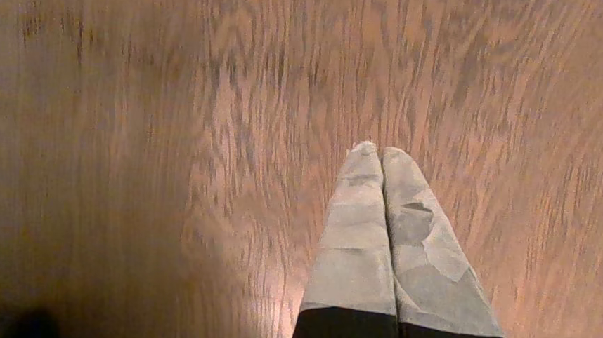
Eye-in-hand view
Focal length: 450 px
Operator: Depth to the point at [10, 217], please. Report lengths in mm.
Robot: 537 mm
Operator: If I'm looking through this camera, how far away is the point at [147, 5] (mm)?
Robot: 482 mm
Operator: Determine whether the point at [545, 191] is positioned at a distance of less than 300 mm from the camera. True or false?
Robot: false
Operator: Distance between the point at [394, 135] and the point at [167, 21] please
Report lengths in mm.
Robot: 269 mm
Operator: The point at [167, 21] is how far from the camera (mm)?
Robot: 485 mm
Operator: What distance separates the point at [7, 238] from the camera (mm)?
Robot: 542 mm
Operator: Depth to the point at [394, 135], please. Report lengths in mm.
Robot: 500 mm
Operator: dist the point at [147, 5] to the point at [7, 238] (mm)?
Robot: 314 mm
